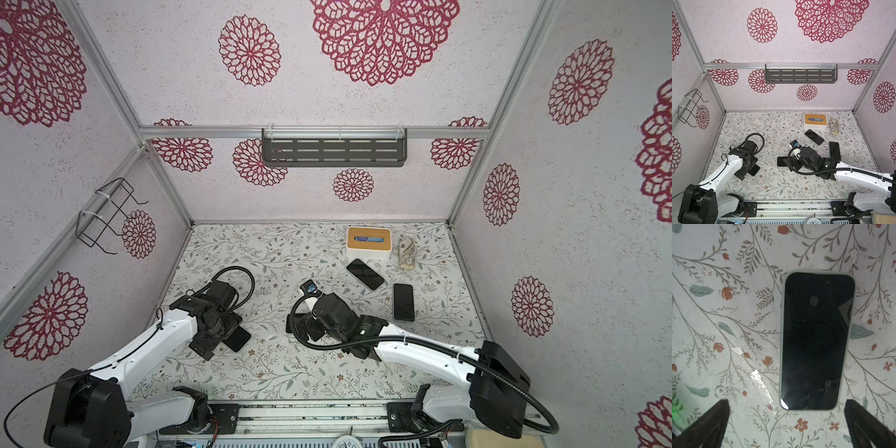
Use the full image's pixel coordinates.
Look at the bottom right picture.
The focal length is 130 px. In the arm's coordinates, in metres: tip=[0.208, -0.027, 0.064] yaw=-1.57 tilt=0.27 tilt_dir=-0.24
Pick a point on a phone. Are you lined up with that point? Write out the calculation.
Phone: at (816, 340)
Going straight down, the gripper lands at: (786, 369)
Gap right in the image ≈ 0.035 m
Gap up in the image ≈ 0.033 m
Image right, in the arm's axes = (cos(yaw), sin(yaw)) = (cos(-1.57), sin(-1.57)) = (0.001, -1.000)
Image up, in the arm's axes = (-sin(yaw), cos(yaw)) = (1.000, 0.001)
Move = gap right * image right + gap up * image up = 0.035 * (0.001, -1.000) + 0.033 * (1.000, 0.001) = (0.033, -0.035) m
New position = tip + move = (0.208, -0.027) + (0.033, -0.035) = (0.241, -0.062) m
Length of the move = sqrt(0.033^2 + (-0.035)^2) = 0.048 m
Lined up (within 0.02 m)? 0.048 >= 0.02, so no
